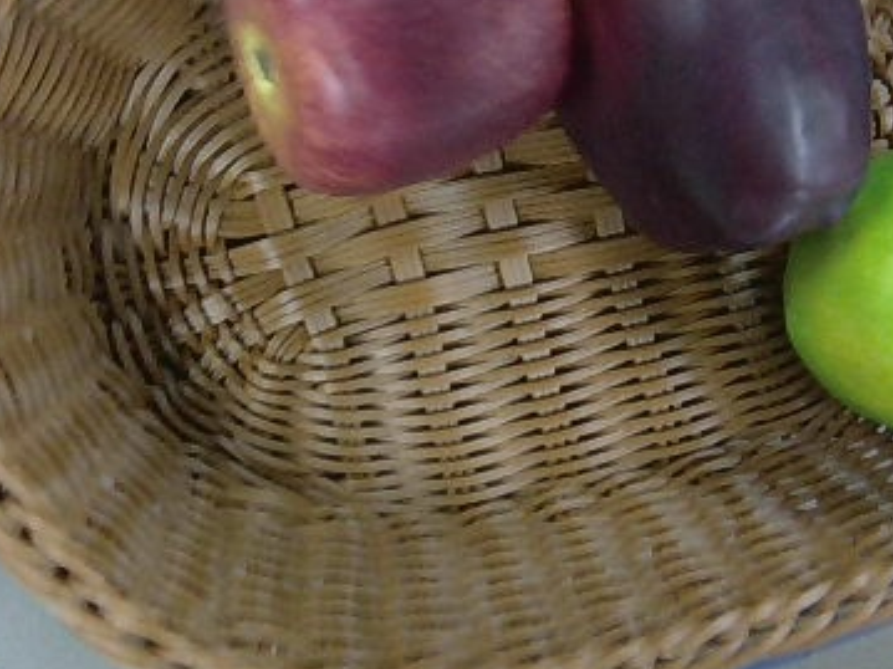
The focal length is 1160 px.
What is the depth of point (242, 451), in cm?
32.7
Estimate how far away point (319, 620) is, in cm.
29.9
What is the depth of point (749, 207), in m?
0.260
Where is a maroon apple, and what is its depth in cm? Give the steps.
Position in the image: (715, 105)
Edges: (573, 72), (869, 72)
Size in pixels = 869 - 573 = 296 px
True size ~ 6.5 cm
Distance from the camera = focal length * true size / size in pixels = 1160 * 6.5 / 296 = 25.5 cm
